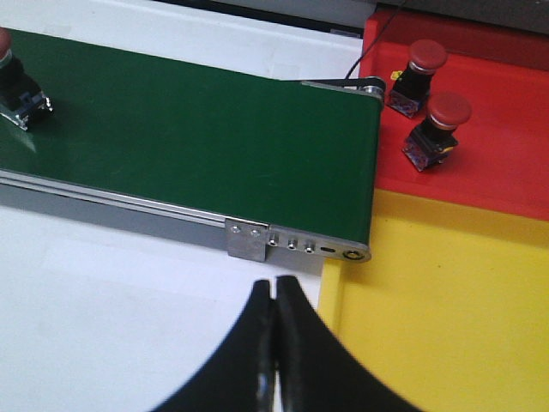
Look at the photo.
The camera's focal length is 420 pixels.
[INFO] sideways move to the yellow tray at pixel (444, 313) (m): 0.14 to the right
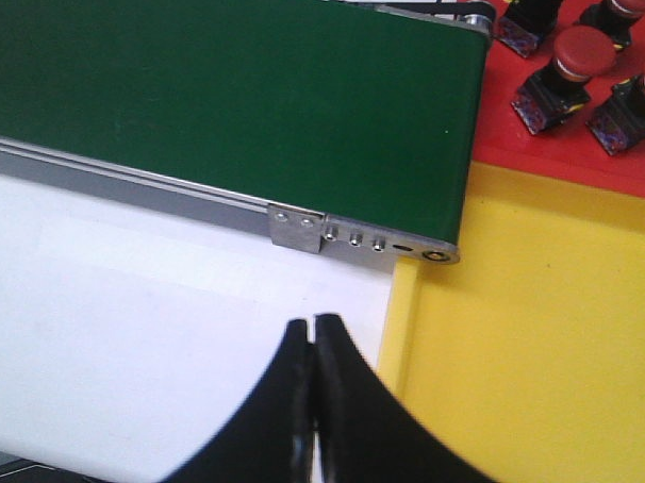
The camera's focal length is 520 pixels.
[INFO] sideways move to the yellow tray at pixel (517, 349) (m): 0.13 to the right
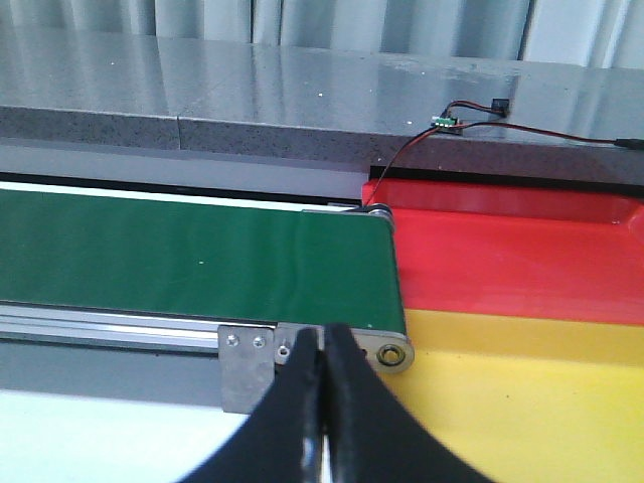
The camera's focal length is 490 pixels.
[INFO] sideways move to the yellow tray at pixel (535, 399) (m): 0.14 to the right
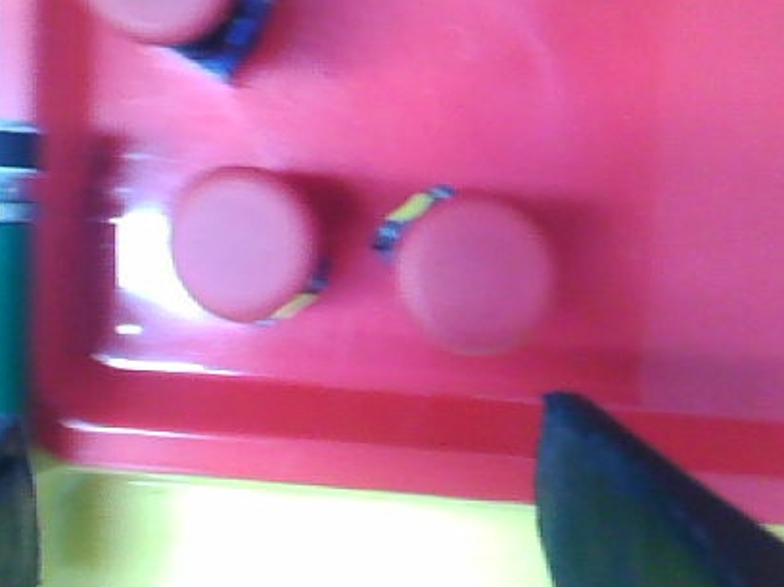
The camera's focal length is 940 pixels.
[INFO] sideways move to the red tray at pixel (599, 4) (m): 0.10 to the right
